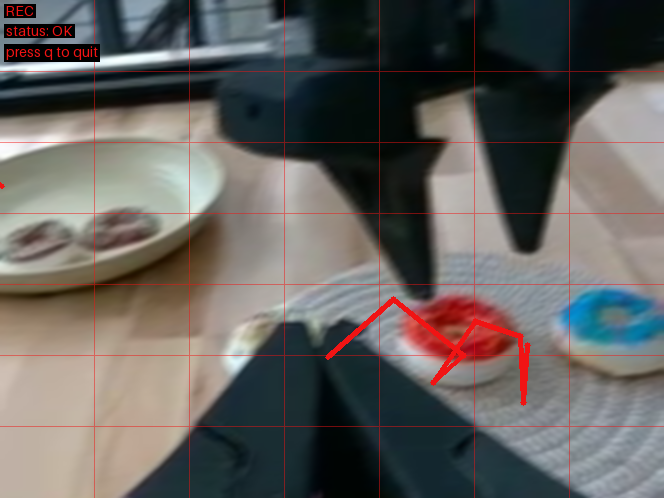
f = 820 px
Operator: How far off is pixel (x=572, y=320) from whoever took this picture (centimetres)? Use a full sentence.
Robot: Looking through the camera, pixel (x=572, y=320) is about 37.7 centimetres away.
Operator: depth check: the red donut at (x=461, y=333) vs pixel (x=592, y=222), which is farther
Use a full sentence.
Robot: Between the red donut at (x=461, y=333) and pixel (x=592, y=222), the object deeper in the scene is pixel (x=592, y=222).
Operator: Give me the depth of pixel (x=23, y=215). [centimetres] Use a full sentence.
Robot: In camera coordinates, pixel (x=23, y=215) has a depth of 55.6 centimetres.
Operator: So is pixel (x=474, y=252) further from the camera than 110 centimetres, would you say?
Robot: nope
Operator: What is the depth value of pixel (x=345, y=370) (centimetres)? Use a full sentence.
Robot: The estimated depth of pixel (x=345, y=370) from the camera is 9.0 centimetres.
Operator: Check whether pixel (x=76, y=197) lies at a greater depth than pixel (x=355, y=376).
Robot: yep
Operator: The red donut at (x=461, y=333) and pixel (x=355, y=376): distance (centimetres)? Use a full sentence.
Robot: Between the red donut at (x=461, y=333) and pixel (x=355, y=376), the distance is 28.8 centimetres.
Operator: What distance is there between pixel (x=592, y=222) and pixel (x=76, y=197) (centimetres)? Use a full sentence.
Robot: The Euclidean distance from pixel (x=592, y=222) to pixel (x=76, y=197) measures 34.8 centimetres.
